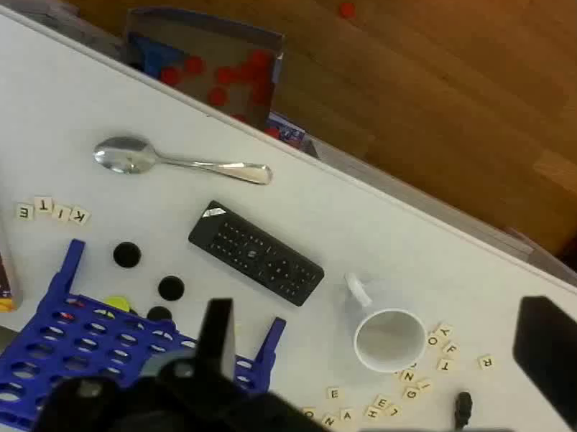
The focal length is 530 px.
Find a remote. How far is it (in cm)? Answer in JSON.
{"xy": [226, 236], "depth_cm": 61.3}
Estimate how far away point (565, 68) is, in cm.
137.4
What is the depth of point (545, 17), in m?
1.323
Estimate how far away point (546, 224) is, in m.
1.546
